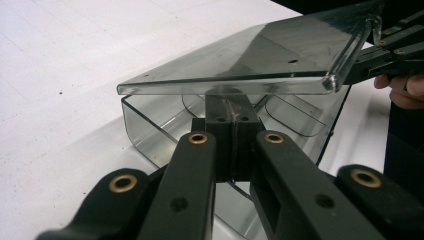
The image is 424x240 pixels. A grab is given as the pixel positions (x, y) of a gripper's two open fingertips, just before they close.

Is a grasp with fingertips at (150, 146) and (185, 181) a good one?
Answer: No

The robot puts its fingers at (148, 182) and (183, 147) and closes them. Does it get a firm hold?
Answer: Yes

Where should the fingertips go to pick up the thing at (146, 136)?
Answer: [[111, 115], [189, 177]]

